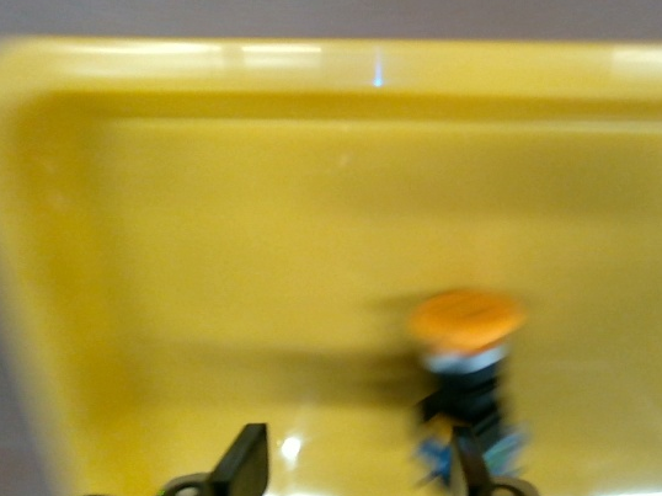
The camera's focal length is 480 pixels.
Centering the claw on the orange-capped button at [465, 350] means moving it 1.5 inches right and 1.1 inches up.
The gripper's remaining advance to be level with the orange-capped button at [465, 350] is 0.9 inches.
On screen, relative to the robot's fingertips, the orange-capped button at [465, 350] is higher.
